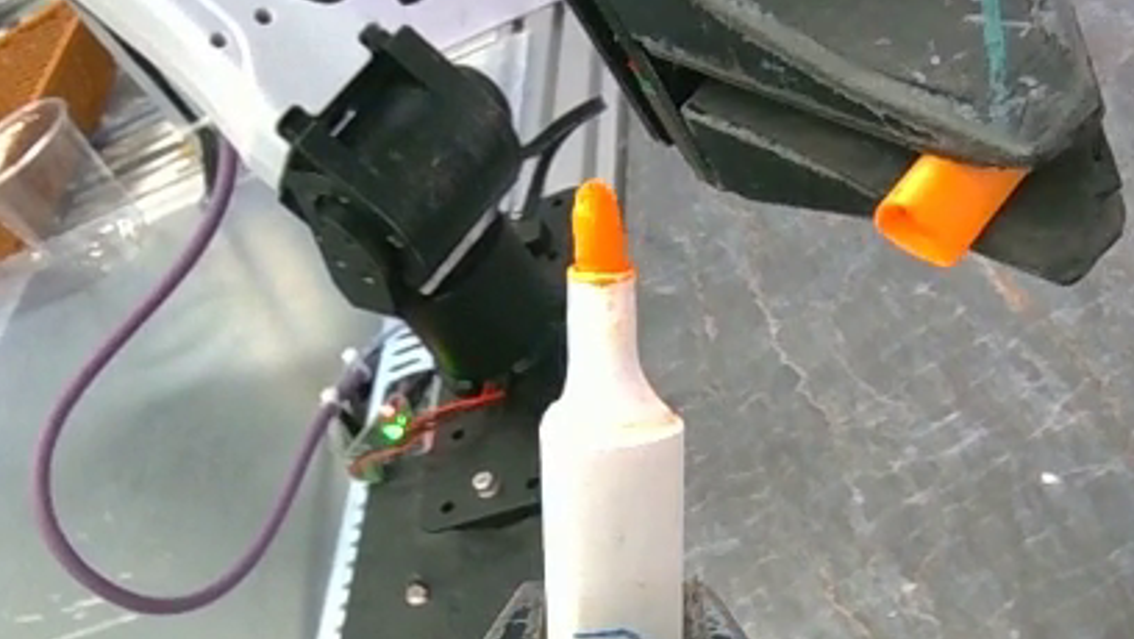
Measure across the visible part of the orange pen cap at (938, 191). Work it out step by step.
Actual size: about 1.2 cm
Endpoints: (909, 169), (984, 226)
Apparent size = sqrt((984 - 909)^2 + (226 - 169)^2) = 94 px
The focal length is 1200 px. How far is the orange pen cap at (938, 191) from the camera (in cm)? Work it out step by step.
Depth = focal length * actual size / apparent size = 1200 * 1.2 / 94 = 15.3 cm
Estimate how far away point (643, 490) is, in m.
0.10
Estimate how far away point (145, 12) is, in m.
0.42
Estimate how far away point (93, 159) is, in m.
0.77
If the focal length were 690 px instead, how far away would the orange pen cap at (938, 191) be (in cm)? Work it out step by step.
Depth = focal length * actual size / apparent size = 690 * 1.2 / 94 = 8.8 cm
